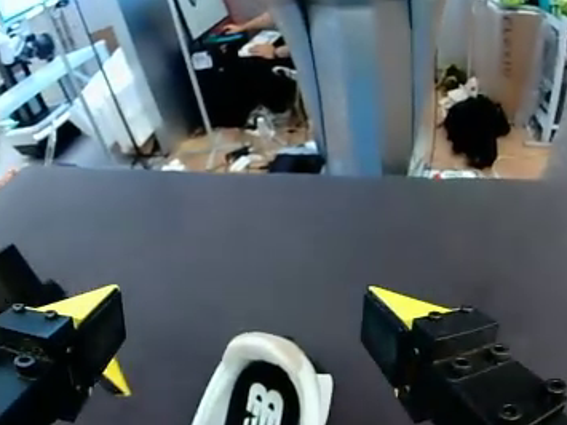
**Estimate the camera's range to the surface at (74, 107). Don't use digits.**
one hundred eighty-five centimetres

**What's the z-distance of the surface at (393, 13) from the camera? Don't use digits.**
fifty-six centimetres

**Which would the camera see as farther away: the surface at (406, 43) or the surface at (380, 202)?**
the surface at (406, 43)

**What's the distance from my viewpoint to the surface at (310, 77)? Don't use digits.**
seventy-seven centimetres

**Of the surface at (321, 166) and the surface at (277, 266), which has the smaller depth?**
the surface at (277, 266)

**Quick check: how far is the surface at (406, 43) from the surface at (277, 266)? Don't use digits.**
fifty-five centimetres

